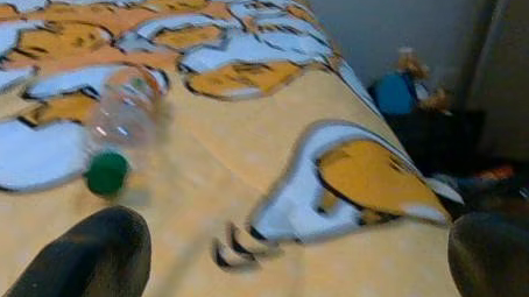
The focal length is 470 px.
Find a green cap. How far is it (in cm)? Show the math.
Location: (106, 171)
Opposite edges: (97, 195), (114, 151)
Span in the image = √((114 - 97)² + (195 - 151)²) = 47 px
Physical span ≈ 2.9 cm
Distance from the camera = focal length · physical span / span in the image = 470 · 2.9 / 47 = 29.0 cm
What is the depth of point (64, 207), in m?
0.295
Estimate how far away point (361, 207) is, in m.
0.302
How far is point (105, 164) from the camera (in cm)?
28.9
